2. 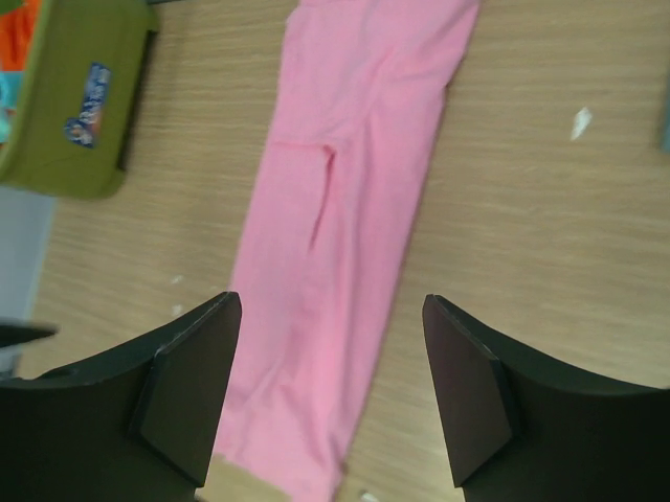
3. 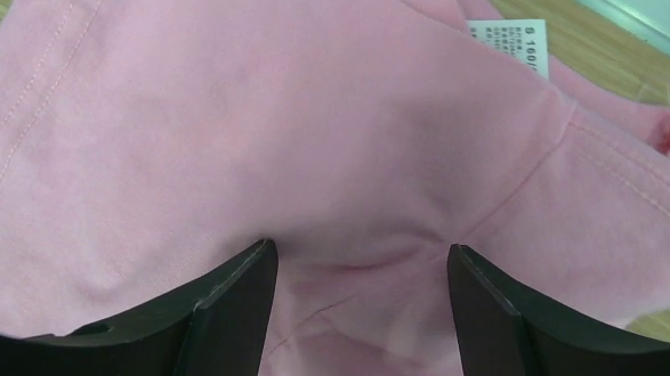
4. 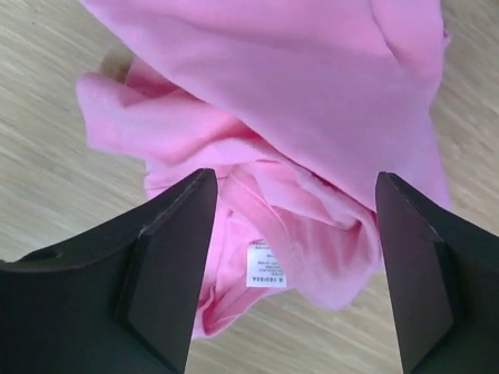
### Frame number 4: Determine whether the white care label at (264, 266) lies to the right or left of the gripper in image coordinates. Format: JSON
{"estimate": "left"}

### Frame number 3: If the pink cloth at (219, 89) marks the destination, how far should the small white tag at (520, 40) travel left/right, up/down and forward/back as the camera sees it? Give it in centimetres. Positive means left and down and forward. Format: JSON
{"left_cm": 10.7, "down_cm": 1.7, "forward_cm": 0.2}

